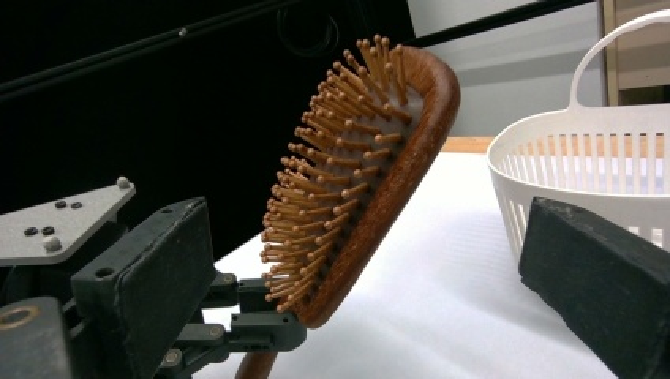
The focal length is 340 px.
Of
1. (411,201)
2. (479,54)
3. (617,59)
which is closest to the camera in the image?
(411,201)

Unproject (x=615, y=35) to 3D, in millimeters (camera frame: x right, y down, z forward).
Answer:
(179, -98, 217)

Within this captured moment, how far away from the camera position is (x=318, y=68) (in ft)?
4.895

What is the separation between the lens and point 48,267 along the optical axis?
0.148 meters

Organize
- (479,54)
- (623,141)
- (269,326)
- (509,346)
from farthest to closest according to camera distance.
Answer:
(479,54)
(623,141)
(509,346)
(269,326)

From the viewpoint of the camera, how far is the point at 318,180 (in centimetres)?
15.2

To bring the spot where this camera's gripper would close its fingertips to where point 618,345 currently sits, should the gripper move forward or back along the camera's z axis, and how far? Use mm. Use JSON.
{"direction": "back", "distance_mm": 45}

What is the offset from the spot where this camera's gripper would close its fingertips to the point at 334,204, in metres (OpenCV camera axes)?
(-0.009, 0.000, 0.036)

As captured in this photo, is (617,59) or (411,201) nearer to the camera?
(411,201)

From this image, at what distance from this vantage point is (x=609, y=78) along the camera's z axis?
3.818 ft

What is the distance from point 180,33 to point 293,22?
487 mm

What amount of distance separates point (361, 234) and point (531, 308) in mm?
178

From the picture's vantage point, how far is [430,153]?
0.123 metres

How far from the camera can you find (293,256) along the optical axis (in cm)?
16.3

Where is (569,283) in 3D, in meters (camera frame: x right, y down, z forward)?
(0.054, 0.022, 0.079)

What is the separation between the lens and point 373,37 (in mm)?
1424

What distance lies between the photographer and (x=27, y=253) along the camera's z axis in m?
0.143

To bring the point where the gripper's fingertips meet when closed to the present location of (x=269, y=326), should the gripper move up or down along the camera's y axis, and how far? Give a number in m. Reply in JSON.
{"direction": "down", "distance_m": 0.066}

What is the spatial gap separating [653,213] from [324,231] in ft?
0.496

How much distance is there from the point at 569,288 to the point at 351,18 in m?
1.534

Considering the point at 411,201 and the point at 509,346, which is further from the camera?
the point at 411,201

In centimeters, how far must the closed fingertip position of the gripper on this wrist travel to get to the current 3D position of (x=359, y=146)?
3.9

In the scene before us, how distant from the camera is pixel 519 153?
0.277 meters

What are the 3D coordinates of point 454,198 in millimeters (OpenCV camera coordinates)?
(141, 11, 404)

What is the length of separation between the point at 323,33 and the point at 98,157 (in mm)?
989

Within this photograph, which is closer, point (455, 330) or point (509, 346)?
point (509, 346)

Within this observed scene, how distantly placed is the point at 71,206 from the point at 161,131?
1102mm
